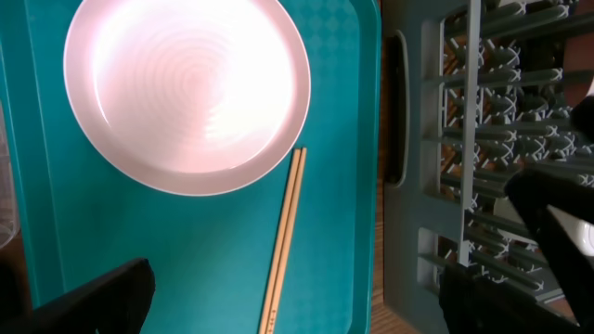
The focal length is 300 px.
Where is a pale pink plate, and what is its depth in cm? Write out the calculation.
Position in the image: (187, 69)
Endpoints: (69, 97), (309, 97)
Size in pixels = 309 - 69 = 240 px
Actual size: about 18.4 cm
Depth = focal length * actual size / size in pixels = 300 * 18.4 / 240 = 23.0 cm
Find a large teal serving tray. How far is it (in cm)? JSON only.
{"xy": [99, 221], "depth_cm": 24.9}
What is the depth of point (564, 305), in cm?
35.5
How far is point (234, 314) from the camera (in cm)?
29.8
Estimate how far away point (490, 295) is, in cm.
7.2
